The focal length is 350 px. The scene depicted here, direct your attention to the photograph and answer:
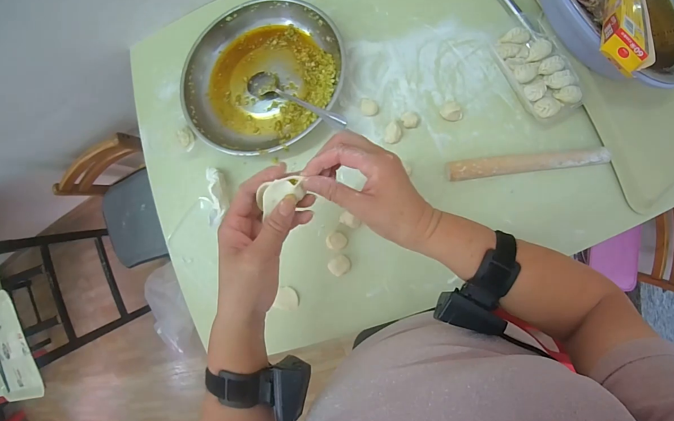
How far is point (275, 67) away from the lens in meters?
0.49

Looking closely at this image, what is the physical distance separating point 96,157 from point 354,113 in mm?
779

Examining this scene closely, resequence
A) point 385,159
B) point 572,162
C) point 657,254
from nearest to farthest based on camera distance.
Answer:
1. point 385,159
2. point 572,162
3. point 657,254

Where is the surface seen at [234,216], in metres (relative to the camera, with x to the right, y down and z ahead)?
(-0.091, 0.004, 0.302)

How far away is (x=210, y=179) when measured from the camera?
0.48 meters

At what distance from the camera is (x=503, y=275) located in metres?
0.28

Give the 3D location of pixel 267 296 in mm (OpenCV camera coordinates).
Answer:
(-65, 79, 312)

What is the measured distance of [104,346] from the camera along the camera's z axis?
4.033ft

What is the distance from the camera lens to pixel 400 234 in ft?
0.98

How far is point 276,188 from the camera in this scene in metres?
0.30

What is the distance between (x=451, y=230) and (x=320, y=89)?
0.926ft

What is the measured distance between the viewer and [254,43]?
0.50 meters

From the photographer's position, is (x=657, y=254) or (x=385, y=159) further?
(x=657, y=254)

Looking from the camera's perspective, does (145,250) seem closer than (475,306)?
No

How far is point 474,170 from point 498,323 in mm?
222

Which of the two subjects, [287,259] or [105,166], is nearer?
[287,259]

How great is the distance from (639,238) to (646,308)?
1.335 feet

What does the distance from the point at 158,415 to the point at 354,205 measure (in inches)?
61.21

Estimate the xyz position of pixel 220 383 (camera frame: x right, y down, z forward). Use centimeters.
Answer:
(-11.0, 15.6, 28.0)

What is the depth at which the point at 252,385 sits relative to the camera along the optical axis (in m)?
0.29

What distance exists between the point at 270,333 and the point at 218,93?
14.87 inches

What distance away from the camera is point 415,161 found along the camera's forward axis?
0.48 metres

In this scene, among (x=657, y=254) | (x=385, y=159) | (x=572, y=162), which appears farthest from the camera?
(x=657, y=254)
